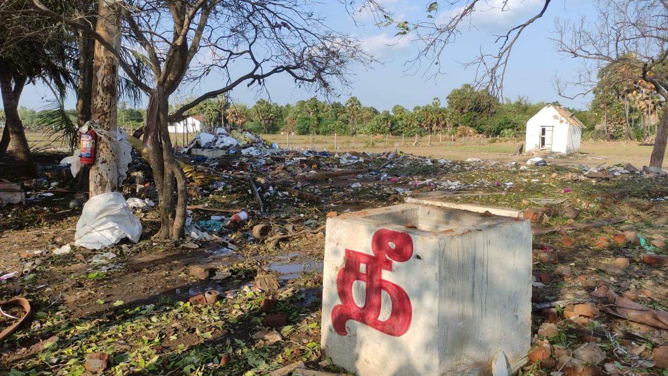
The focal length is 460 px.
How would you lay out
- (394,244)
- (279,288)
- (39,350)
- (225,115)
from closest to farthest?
1. (394,244)
2. (39,350)
3. (279,288)
4. (225,115)

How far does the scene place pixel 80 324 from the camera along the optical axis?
347 cm

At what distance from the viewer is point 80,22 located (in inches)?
203

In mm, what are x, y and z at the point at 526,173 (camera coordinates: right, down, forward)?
(5671, -426, 13508)

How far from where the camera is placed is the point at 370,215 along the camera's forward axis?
3072mm

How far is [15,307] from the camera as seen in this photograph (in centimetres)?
377

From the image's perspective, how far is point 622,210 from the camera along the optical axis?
26.7ft

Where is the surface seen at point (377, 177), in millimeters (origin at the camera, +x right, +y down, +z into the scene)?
(1248, -302, 13125)

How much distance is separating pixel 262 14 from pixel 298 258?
343cm

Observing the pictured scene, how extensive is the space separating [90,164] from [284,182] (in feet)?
15.5

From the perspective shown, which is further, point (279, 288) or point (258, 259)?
point (258, 259)

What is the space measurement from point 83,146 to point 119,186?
1859mm

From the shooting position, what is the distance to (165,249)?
5535mm

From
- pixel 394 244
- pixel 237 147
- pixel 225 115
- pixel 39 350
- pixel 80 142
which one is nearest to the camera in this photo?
pixel 394 244

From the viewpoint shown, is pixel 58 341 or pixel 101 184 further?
pixel 101 184

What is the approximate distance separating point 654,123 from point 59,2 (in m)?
46.2

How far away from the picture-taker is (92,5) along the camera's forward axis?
559cm

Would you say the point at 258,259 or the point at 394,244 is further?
the point at 258,259

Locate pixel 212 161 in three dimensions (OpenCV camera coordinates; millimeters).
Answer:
(-3864, -835, 14664)

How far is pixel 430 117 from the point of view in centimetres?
4388

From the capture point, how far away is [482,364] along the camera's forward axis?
2.61 m

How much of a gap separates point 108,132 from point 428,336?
20.1ft

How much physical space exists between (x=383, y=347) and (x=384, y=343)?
0.02m
